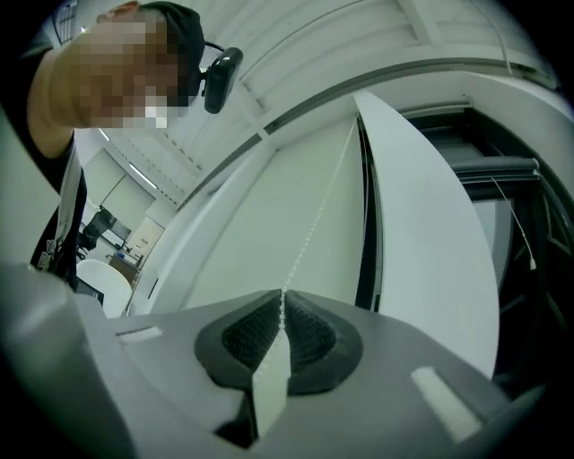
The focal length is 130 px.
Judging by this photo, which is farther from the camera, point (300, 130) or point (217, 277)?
point (300, 130)

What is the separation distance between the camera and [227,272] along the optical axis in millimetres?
449

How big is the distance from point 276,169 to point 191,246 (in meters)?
0.643

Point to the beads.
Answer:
(300, 255)

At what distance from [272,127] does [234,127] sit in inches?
20.30

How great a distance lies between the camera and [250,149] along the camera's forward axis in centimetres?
129.2

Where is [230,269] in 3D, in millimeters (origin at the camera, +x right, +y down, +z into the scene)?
(-192, 155, 446)

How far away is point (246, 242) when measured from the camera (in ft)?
1.612

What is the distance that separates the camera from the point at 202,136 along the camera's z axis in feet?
4.965

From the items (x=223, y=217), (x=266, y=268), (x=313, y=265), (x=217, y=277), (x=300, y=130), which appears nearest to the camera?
(x=313, y=265)

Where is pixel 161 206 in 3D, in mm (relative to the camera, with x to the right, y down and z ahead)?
(-4376, -672, 3783)

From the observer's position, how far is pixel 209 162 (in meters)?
1.920

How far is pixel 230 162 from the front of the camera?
5.253 feet

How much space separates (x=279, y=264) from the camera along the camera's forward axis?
13.47 inches

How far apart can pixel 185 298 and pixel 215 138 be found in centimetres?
184.9

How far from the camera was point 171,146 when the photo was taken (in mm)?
1765

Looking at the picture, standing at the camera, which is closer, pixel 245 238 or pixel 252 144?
pixel 245 238

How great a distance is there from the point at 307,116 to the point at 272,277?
107.2cm
